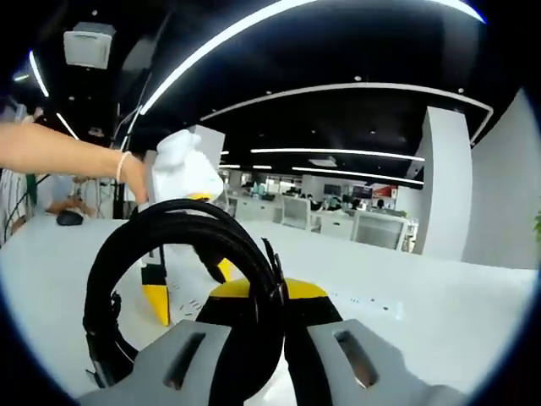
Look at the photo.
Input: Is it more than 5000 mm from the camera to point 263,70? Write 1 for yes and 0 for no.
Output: 0
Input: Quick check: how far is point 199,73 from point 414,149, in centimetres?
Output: ~478.5 cm
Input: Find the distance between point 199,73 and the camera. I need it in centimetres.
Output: ~233.6 cm
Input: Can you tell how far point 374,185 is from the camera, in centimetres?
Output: ~475.7 cm
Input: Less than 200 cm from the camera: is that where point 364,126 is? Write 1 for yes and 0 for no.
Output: 0
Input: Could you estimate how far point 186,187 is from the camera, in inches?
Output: ~6.0 in
